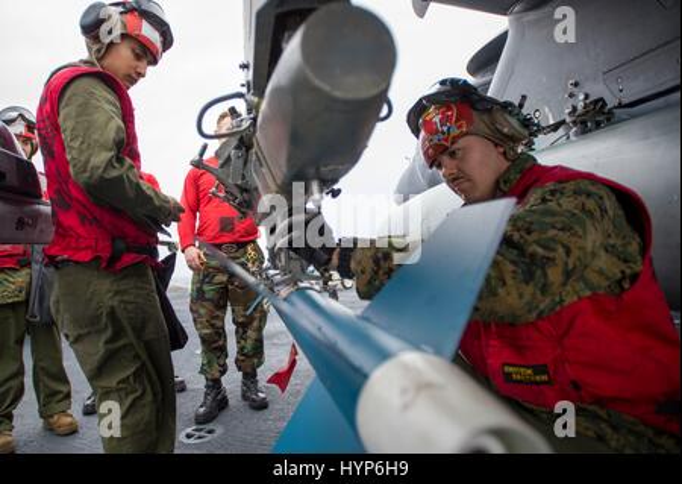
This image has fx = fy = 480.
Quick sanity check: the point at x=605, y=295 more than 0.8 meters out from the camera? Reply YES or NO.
YES
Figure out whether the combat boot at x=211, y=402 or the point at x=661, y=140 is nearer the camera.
point at x=661, y=140
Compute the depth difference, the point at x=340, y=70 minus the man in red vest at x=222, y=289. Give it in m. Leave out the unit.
-1.97
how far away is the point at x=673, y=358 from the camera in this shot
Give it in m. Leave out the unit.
1.09
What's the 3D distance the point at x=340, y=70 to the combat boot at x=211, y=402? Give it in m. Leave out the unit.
2.19
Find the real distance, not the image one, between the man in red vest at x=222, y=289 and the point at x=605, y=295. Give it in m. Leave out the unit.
2.22
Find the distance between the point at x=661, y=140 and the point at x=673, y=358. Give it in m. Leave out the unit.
0.61
